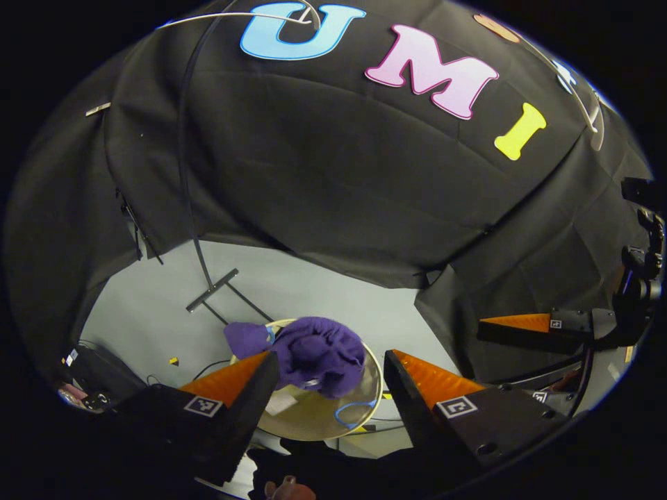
From this vantage point, how far off is pixel (238,289) (millimeters)? Roughly is fine.
Answer: The camera is 808 millimeters from pixel (238,289).
between pixel (496,255) and pixel (515,184) which is further from camera
Answer: Pixel (496,255) is the farther one.
Is pixel (316,248) or pixel (470,128) the nearer one?
Answer: It looks like pixel (470,128) is nearer.
